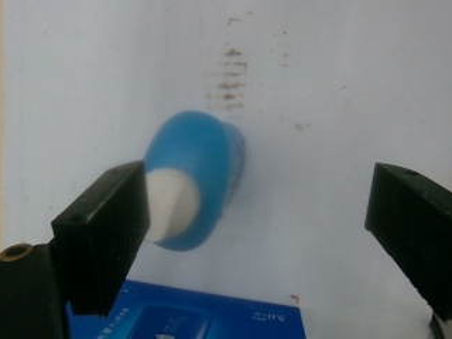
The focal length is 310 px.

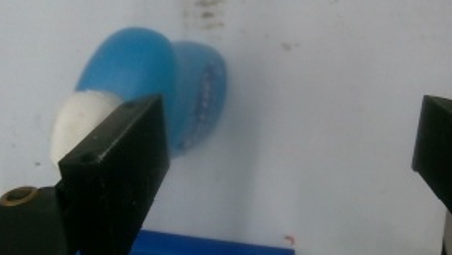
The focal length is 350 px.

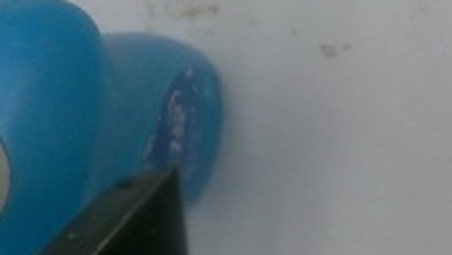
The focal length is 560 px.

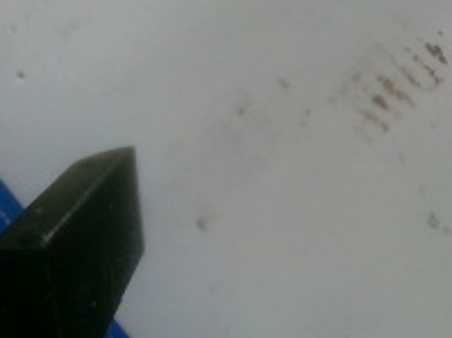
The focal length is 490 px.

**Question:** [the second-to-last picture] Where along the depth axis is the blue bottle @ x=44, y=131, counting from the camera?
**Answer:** 15.2 cm

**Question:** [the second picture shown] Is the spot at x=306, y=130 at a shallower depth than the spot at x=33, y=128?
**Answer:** yes

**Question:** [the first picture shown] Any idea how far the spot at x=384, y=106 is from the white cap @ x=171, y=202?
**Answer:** 26.3 cm

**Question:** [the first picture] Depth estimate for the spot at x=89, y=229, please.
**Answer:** 6.9 cm

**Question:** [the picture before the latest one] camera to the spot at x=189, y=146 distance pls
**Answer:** 26.4 cm

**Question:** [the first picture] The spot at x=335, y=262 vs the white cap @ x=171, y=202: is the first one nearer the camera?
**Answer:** no

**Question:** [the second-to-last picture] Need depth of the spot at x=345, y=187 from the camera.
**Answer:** 29.6 cm

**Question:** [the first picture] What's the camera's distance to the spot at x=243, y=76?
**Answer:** 32.2 cm

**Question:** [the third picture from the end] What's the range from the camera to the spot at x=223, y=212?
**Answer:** 34.8 cm

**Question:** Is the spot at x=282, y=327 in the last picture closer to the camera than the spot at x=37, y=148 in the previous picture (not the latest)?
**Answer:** no

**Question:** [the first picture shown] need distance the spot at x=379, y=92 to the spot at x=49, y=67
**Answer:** 35.8 cm

